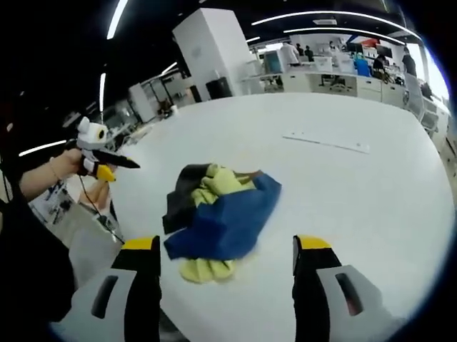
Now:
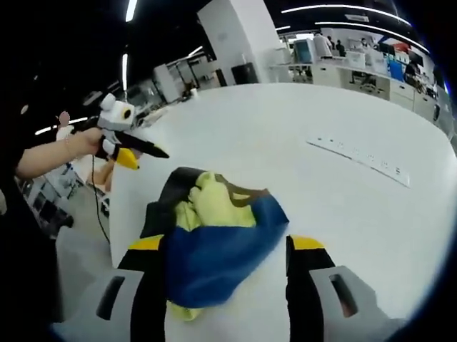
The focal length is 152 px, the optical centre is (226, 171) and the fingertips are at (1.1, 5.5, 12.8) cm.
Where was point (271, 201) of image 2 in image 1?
[266, 176]
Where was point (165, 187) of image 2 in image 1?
[178, 181]
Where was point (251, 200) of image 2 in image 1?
[251, 178]
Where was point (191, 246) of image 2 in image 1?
[216, 211]
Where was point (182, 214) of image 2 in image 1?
[199, 197]
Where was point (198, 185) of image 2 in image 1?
[208, 175]
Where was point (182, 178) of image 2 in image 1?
[193, 171]
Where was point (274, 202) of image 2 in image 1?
[268, 177]
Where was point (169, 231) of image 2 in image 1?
[192, 209]
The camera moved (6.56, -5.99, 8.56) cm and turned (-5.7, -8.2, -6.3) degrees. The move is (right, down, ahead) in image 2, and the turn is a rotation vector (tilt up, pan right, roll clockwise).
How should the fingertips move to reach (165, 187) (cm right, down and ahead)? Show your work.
Match in image 1: (178, 181)
Lens distortion: small
With the camera's turn undone = (178, 181) rotated by (5.7, 8.2, 6.3) degrees = (201, 162)
Disparity in x = 201 − 165 = 36 px
Pixels from centre = 201 − 226 = -25 px
Depth = (focal length × move right − pixels from centre × move ahead) / disparity = (152 × 6.56 − (-25) × 8.56) / 36 = (997.12 − (-214)) / 36 = 1211.12 / 36 = 33.6 cm
Right of the camera ≈ -14.3 cm
Down from the camera ≈ 3.8 cm
From the fingertips = (right, down, depth) − fingertips = (-14.3, 3.8, 33.6) − (1.1, 5.5, 12.8) = (-15.4, -1.7, 20.8) cm
Between the fingers? no
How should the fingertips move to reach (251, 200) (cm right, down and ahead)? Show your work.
Match in image 1: (251, 178)
Lens distortion: small
With the camera's turn undone = (251, 178) rotated by (5.7, 8.2, 6.3) degrees = (274, 167)
Disparity in y = 167 − 200 = -33 px
Pixels from centre = 167 − 171 = -4 px
Depth = (focal length × move down − pixels from centre × move ahead) / disparity = (152 × (-5.99) − (-4) × 8.56) / (-33) = (-910.48 − (-34.24)) / (-33) = -876.24 / (-33) = 26.6 cm
Right of the camera ≈ 4.6 cm
Down from the camera ≈ 5.2 cm
From the fingertips = (right, down, depth) − fingertips = (4.6, 5.2, 26.6) − (1.1, 5.5, 12.8) = (3.5, -0.3, 13.8) cm
Between the fingers? no
